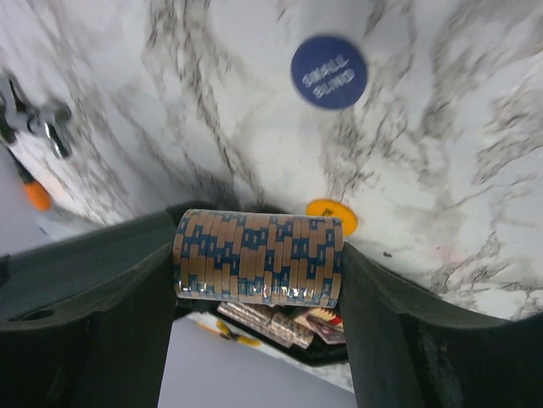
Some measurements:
### Report the depth value at the spot at x=426, y=272. Reply in plain English.
The camera is 317 mm from the spot at x=426, y=272.

### What's the depth of the blue round token at x=328, y=70 in this frame? Reply in plain English.
198 mm, roughly.

### Measured from the camera, is the spot at x=450, y=134 farther than the spot at x=76, y=120?
No.

### Of the spot at x=151, y=361 and the spot at x=319, y=93, which lies nearer to the camera? Reply in plain English.
The spot at x=151, y=361, by the look of it.

### Camera distance of the spot at x=415, y=106? Reply in plain English.
I'd say 196 mm.

### How far does the camera sit from the spot at x=272, y=90? Reply in plain English.
The spot at x=272, y=90 sits about 229 mm away.

### In the actual world, the spot at x=272, y=90 is how far from the blue round token at x=328, y=70? Reply in plain English.
I get 45 mm.

